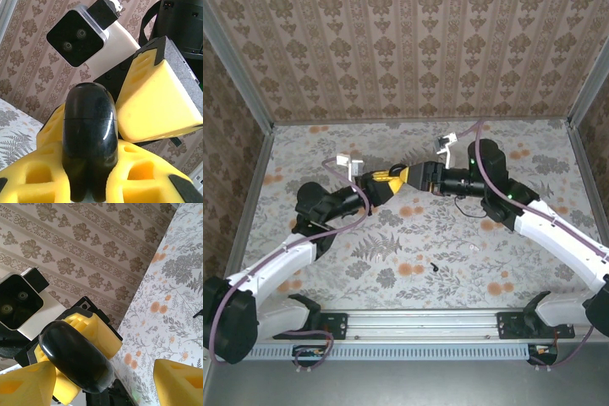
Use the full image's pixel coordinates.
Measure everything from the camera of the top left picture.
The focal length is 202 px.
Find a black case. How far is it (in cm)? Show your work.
Location: (89, 136)
Opposite edges: (90, 82), (90, 189)
Size in pixels = 189 − 82 = 107 px
Real size ≈ 3.8 cm
Depth = focal length × real size ÷ size in pixels = 202 × 3.8 ÷ 107 = 7.2 cm
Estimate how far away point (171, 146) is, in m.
0.731
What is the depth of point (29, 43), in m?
0.803
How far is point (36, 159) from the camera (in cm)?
7.2
